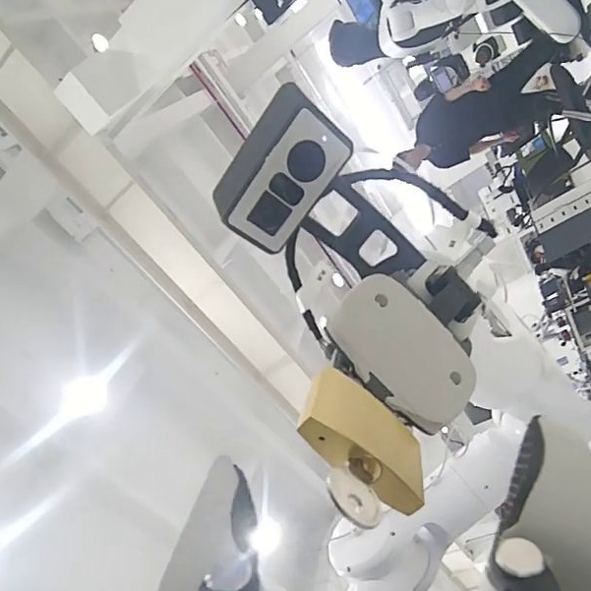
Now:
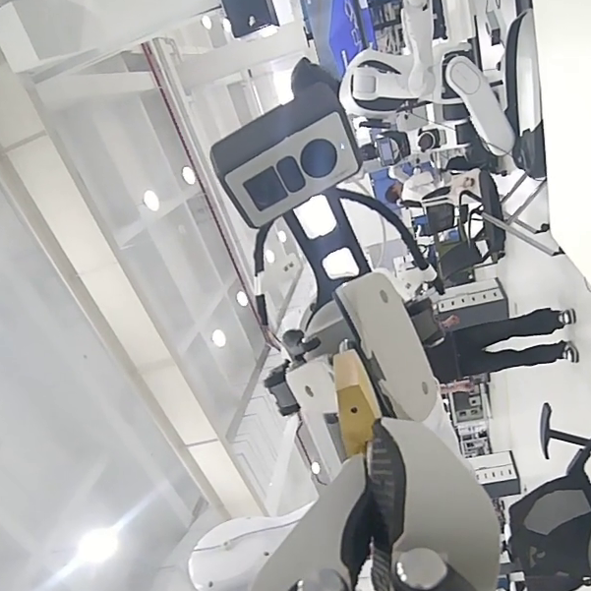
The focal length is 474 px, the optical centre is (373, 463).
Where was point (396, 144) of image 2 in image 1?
[452, 69]
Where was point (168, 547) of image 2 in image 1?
[324, 527]
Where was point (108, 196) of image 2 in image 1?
[198, 221]
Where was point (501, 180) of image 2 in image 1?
[577, 67]
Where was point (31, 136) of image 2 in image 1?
[123, 188]
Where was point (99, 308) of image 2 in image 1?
[216, 326]
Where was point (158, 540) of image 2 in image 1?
[312, 523]
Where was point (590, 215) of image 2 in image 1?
out of view
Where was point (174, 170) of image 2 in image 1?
hidden
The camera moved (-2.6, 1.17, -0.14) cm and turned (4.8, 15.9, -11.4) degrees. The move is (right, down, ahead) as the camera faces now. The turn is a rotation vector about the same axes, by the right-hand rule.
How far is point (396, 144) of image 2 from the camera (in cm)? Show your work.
Match in image 1: (452, 69)
Lens distortion: too large to triangulate
Estimated depth ≈ 363.6 cm
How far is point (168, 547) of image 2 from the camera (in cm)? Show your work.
Match in image 1: (324, 527)
Lens distortion: small
With the camera's turn undone = (324, 527) rotated by (-4.8, -15.9, 11.4) degrees = (165, 549)
Disparity in x = 165 - 168 = -3 px, too small to triangulate
Estimated depth ≈ 411.6 cm
